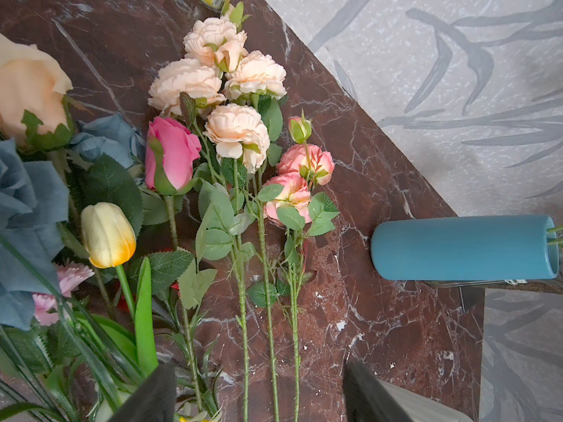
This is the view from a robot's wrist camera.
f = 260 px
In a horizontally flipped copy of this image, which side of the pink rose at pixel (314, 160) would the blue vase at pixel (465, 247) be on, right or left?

left

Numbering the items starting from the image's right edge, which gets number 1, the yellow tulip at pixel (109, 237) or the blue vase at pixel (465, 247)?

the blue vase

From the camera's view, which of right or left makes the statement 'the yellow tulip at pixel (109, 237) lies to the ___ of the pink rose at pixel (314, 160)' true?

left

